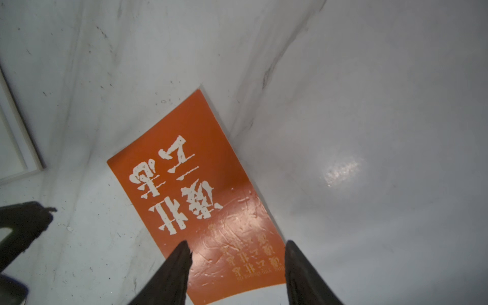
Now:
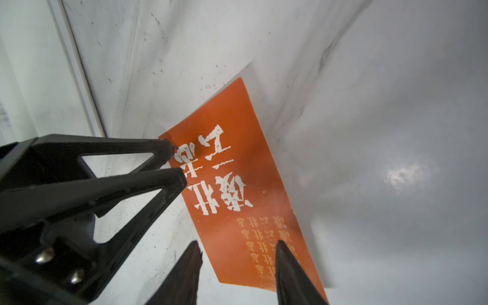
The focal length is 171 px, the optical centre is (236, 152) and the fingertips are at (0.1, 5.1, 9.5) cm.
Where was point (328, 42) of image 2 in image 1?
[267, 66]
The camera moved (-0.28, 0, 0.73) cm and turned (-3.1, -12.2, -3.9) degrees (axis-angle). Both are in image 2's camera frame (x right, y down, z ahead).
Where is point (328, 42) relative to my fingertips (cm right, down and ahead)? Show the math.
Match in image 1: (267, 66)
Lens distortion: small
With the camera's turn undone = (267, 66) rotated by (3.1, 12.2, 3.9) degrees = (315, 51)
Parallax in x = 315 - 328 = -13 px
Pixels from centre = 315 - 236 = 79 px
Depth = (focal length × move right - pixels from centre × move ahead) / parallax = (171 × (-0.28) - 79 × 0.73) / (-13) = (-47.88 - 57.67) / (-13) = -105.55 / (-13) = 8.1 cm
Right of the camera ≈ 4.4 cm
Down from the camera ≈ -4.9 cm
Offset = (right, down, depth) - fingertips = (4.4, -4.9, 8.1) - (0.1, 5.1, 9.5) = (4.3, -10.0, -1.4) cm
Between the fingers? no
